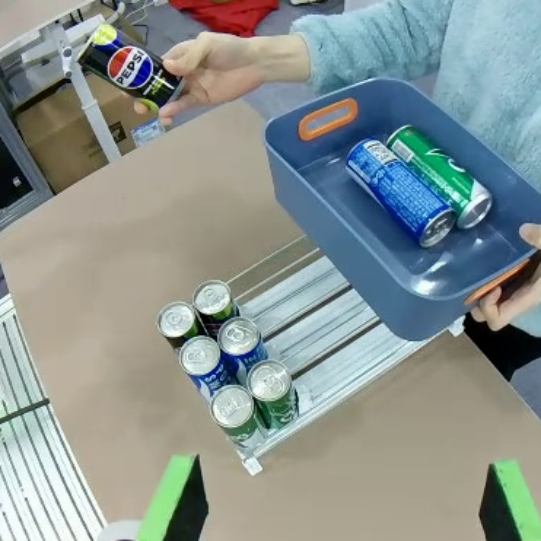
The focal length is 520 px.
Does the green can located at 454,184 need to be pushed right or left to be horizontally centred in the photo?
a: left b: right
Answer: a
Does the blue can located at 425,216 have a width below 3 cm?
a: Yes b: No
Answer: b
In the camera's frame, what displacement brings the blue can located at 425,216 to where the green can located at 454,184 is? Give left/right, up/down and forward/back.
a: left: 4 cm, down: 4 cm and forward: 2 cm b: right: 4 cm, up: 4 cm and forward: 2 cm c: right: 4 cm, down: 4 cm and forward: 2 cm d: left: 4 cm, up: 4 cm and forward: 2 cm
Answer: b
